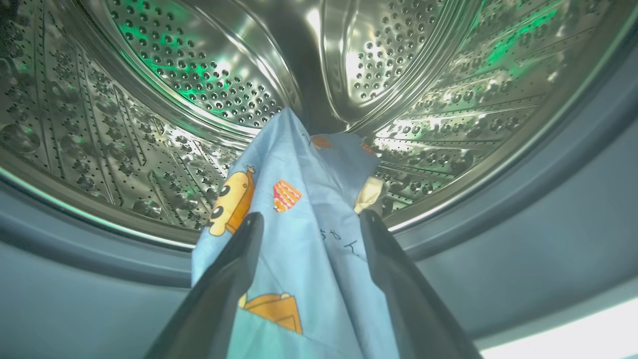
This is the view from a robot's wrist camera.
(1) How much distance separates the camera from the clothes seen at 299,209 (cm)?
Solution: 12.4 cm
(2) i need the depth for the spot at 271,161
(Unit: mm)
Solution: 142 mm
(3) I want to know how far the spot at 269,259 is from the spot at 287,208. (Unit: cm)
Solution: 2.6 cm
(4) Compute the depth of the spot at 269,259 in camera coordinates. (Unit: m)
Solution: 0.110 m
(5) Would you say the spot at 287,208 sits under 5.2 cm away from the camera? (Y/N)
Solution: N
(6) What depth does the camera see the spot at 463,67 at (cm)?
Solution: 30.2 cm
